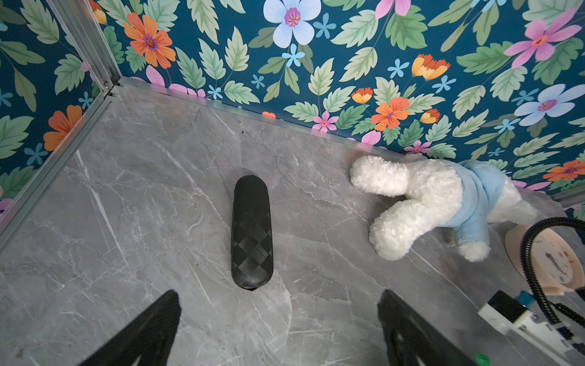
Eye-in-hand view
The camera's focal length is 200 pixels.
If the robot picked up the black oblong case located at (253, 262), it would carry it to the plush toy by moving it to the right in the frame.
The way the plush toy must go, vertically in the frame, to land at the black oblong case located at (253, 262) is down.
